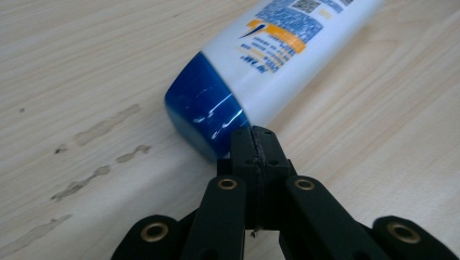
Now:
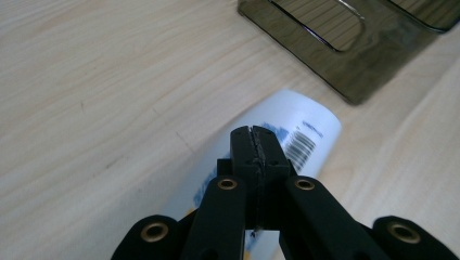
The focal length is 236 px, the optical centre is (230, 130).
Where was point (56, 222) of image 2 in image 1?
[133, 44]
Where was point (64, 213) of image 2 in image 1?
[139, 39]
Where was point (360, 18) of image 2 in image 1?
out of view
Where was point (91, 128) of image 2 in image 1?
out of view
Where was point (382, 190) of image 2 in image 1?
[426, 60]
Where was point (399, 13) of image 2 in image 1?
out of view
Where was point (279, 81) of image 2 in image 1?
out of view
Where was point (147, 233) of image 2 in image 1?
on the gripper
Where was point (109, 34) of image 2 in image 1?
out of view
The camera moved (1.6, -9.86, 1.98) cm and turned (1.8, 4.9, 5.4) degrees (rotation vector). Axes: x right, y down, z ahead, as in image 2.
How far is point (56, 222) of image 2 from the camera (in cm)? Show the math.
Match in image 1: (133, 44)
Lens distortion: small
Without the rotation = (133, 44) rotated by (-1.8, -4.9, -5.4) degrees = (102, 60)
Shift in y = 60 - 222 = -162 px
Pixels from centre = 60 - 130 = -70 px
Depth = (focal length * move down - pixels from centre * move ahead) / shift = (236 * (-9.86) - (-70) * 1.98) / (-162) = (-2326.96 - (-138.6)) / (-162) = -2188.36 / (-162) = 13.5 cm
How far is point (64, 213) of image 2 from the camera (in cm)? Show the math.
Match in image 1: (139, 39)
Lens distortion: small
Without the rotation = (139, 39) rotated by (-1.8, -4.9, -5.4) degrees = (108, 54)
Shift in y = 54 - 213 = -159 px
Pixels from centre = 54 - 130 = -76 px
Depth = (focal length * move down - pixels from centre * move ahead) / shift = (236 * (-9.86) - (-76) * 1.98) / (-159) = (-2326.96 - (-150.48)) / (-159) = -2176.48 / (-159) = 13.7 cm
